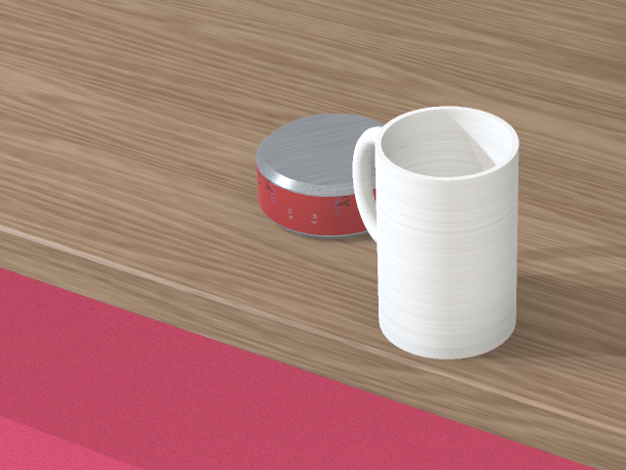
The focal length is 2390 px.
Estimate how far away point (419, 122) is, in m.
1.218
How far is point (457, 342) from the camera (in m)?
1.212
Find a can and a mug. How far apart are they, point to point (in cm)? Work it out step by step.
Can: pixel (313, 175), depth ≈ 130.4 cm
Mug: pixel (442, 228), depth ≈ 117.5 cm
Offset in the image plane ≈ 7.0 cm
Depth offset = 130.4 - 117.5 = 12.9 cm
Distance = √(offset in the image plane² + depth offset²) = √(7.0² + 12.9²) = 14.7 cm
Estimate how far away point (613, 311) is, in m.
1.248
